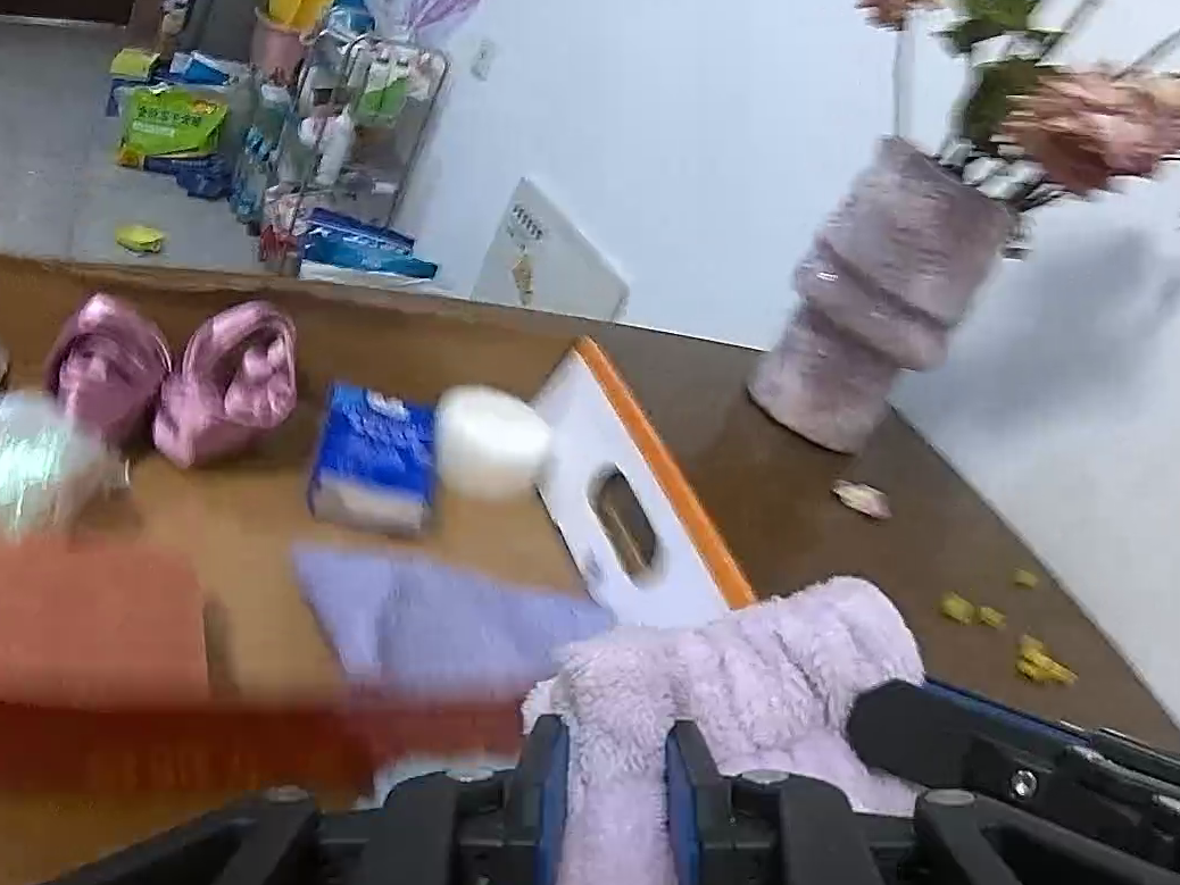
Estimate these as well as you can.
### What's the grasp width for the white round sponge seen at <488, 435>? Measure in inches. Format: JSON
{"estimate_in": 2}

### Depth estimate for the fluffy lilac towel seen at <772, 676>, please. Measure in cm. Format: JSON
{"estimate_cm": 17}

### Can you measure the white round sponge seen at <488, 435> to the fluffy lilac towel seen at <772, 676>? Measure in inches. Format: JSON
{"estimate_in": 11}

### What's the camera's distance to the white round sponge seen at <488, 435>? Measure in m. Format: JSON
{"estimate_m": 0.41}

